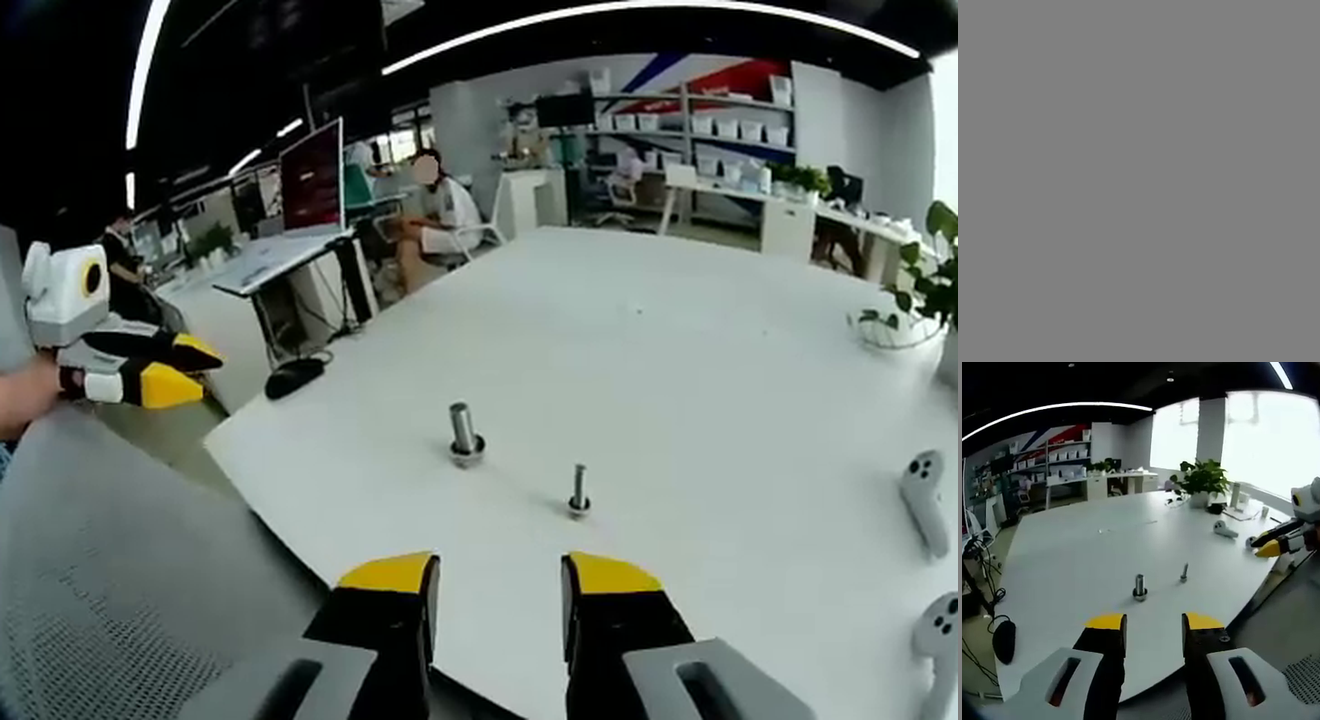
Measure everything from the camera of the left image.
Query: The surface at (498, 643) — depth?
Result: Around 22.1 centimetres.
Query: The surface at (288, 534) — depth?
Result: Around 32.9 centimetres.
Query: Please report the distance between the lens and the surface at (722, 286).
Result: Around 69.5 centimetres.
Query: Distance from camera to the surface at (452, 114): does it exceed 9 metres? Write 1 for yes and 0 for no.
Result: 0
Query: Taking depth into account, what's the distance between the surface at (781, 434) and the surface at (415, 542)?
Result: Around 41.1 centimetres.
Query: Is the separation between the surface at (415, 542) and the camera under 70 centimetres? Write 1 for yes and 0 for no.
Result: 1
